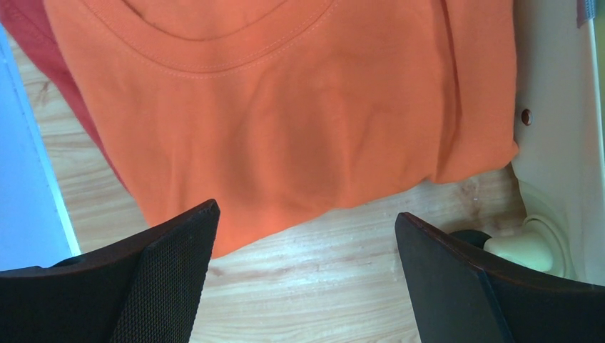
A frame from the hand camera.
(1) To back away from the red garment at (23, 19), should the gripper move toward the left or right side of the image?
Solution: Right
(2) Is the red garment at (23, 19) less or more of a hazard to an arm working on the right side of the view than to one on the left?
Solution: Less
